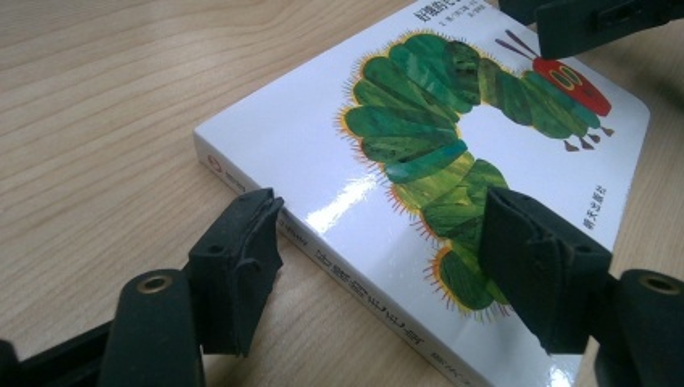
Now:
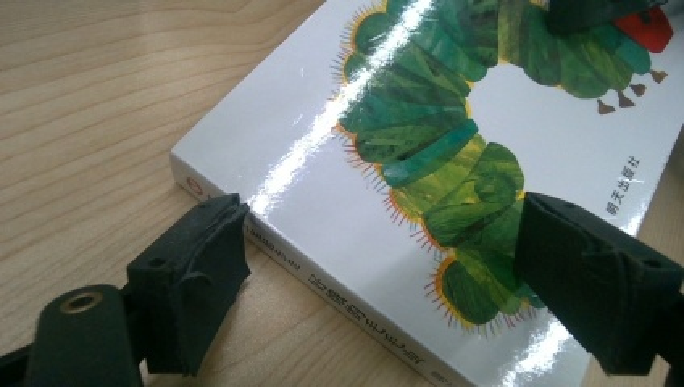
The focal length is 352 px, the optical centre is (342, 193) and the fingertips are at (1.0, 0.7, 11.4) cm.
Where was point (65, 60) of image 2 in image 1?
[82, 49]
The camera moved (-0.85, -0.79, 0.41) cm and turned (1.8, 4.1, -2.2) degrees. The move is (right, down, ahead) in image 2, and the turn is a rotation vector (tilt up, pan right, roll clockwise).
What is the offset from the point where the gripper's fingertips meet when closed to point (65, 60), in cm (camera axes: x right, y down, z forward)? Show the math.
In image 1: (82, 49)
Lens distortion: small
Corrected for the turn = (82, 49) rotated by (-1.8, -4.1, 2.2) degrees = (51, 43)
Shift in y = 43 - 60 = -17 px
Pixels from centre = 43 - 193 = -150 px
Depth = (focal length * move down - pixels from centre * move ahead) / shift = (352 * (-0.79) - (-150) * 0.41) / (-17) = (-278.08 - (-61.5)) / (-17) = -216.58 / (-17) = 12.7 cm
Right of the camera = (x - centre x) * depth / focal length = (65 - 342) * 12.7 / 352 = -10.0 cm
Down from the camera = (y - centre y) * depth / focal length = (60 - 193) * 12.7 / 352 = -4.8 cm
Offset = (right, down, depth) - fingertips = (-10.0, -4.8, 12.7) - (1.0, 0.7, 11.4) = (-11.0, -5.5, 1.3) cm
Between the fingers? no
